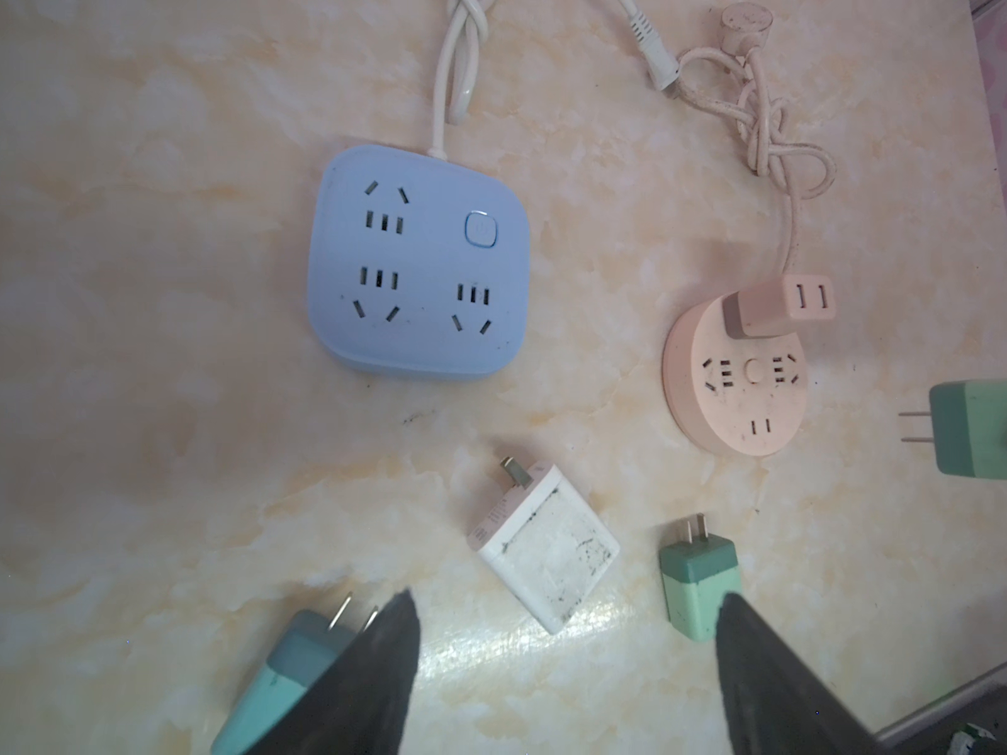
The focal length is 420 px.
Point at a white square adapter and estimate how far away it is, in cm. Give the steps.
Location: (544, 541)
Opposite edges: (498, 576), (583, 498)
Size in pixels = √((583 - 498)² + (576 - 498)²) = 115 px
True size ≈ 5.2 cm
Distance = focal length · true size / size in pixels = 420 · 5.2 / 115 = 19.0 cm
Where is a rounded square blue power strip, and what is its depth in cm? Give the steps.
Location: (418, 265)
Opposite edges: (407, 374), (432, 158)
Size in pixels = √((432 - 407)² + (374 - 158)²) = 217 px
True size ≈ 9.9 cm
Distance = focal length · true size / size in pixels = 420 · 9.9 / 217 = 19.2 cm
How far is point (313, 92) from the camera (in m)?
0.215
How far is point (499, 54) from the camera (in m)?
0.260
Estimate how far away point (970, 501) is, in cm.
39.5
